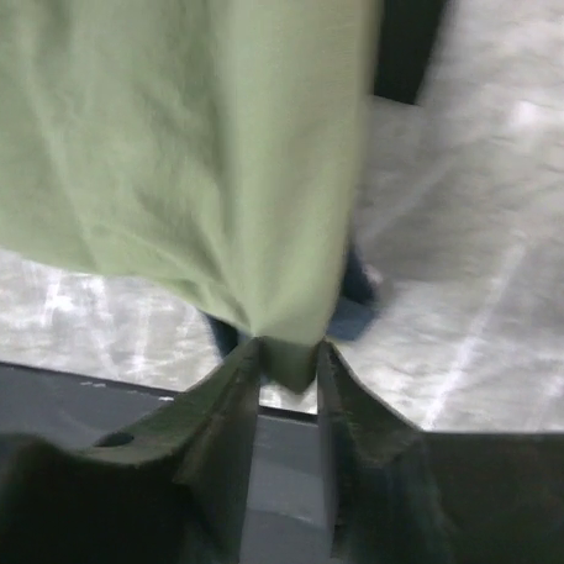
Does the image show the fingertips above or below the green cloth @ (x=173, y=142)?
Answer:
below
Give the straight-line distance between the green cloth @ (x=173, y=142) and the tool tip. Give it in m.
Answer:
~0.103m
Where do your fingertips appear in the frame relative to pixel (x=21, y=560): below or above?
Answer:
above
